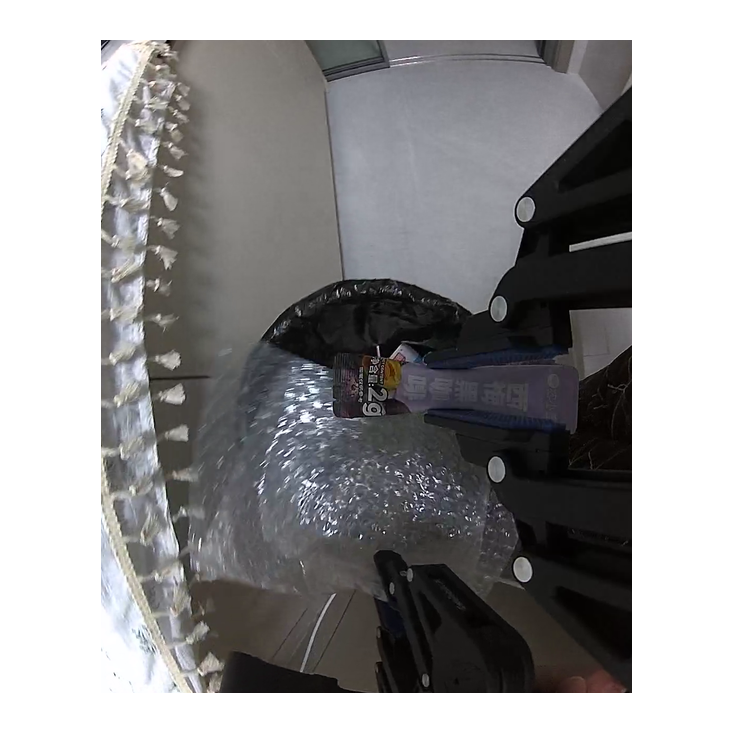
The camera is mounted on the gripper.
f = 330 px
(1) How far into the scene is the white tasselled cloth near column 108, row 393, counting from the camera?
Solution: 0.162 m.
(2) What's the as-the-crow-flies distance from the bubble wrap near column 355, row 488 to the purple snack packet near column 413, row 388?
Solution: 0.056 m.
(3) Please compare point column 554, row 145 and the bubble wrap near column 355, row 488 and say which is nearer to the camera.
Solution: The bubble wrap near column 355, row 488.
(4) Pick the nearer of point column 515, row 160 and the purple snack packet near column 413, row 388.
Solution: The purple snack packet near column 413, row 388.
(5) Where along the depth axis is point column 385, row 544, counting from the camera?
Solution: 0.144 m.
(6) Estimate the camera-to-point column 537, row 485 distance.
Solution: 0.060 m.
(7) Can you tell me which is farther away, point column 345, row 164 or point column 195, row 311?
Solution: Point column 345, row 164.
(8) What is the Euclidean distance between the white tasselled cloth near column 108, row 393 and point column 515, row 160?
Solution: 1.163 m.
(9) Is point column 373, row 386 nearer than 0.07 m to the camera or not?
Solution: No.
